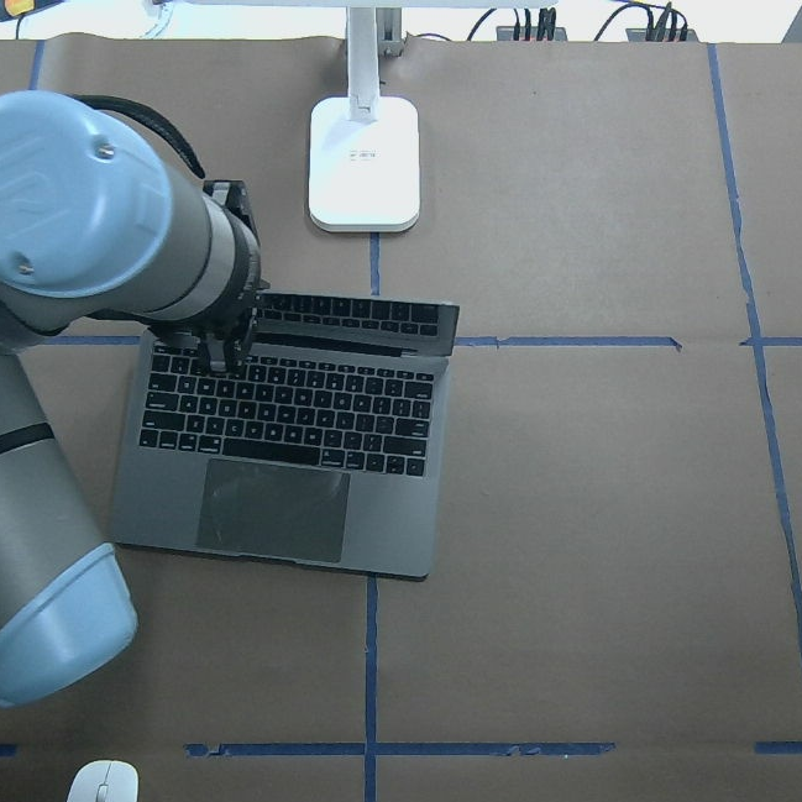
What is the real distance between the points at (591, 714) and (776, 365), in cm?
41.1
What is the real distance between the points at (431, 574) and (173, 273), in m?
0.48
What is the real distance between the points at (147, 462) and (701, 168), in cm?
68.7
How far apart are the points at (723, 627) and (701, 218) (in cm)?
44.9
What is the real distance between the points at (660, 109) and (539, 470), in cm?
47.8
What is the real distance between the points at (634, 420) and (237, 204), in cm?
47.4
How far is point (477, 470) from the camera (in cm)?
85.0
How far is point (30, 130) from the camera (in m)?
0.32
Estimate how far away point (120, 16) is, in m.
1.19
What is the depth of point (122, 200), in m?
0.33
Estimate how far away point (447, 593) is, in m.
0.81
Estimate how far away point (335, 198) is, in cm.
93.4
